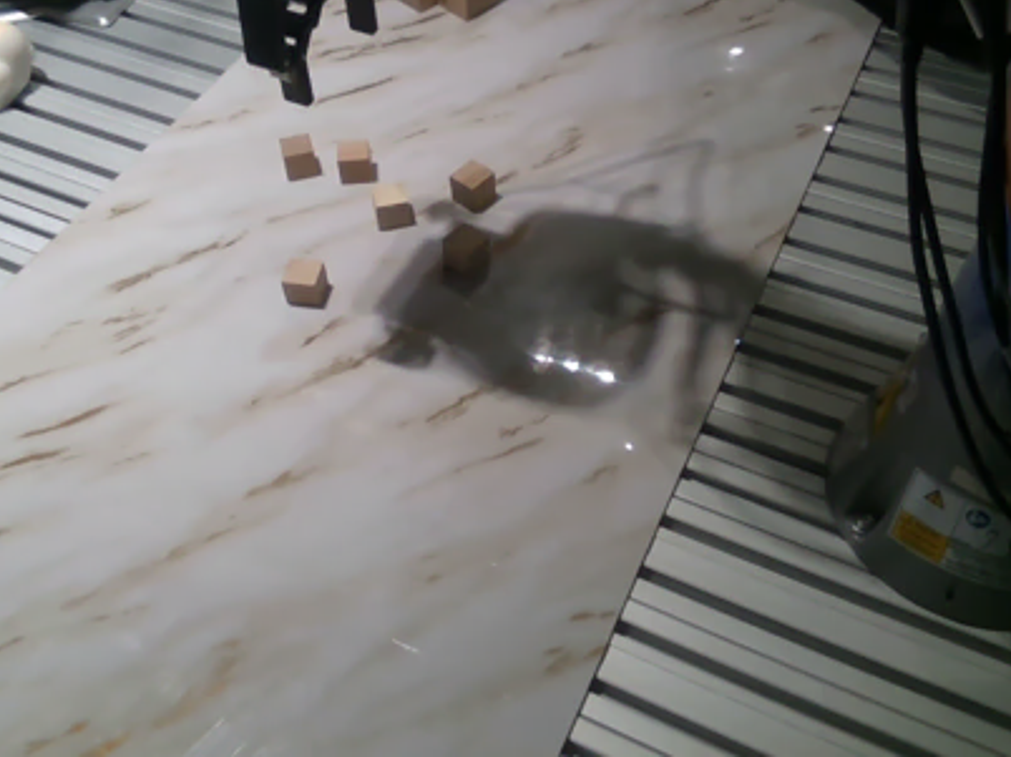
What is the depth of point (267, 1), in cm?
72.3
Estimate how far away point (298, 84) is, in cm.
79.2
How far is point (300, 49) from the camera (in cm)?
77.0
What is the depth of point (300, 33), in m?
0.77
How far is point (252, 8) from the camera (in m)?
0.73
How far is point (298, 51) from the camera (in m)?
0.77
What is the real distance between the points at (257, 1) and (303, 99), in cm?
9.2
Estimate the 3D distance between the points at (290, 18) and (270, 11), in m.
0.04
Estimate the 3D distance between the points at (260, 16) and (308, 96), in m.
0.07
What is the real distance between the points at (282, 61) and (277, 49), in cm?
1.1
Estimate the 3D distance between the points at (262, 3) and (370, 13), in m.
0.14
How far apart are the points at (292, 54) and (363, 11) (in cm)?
10.3
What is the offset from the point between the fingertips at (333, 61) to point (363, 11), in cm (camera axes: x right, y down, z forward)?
2.1, -3.9, 1.1
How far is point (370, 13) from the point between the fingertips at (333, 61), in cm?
4.6
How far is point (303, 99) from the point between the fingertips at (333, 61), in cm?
5.0
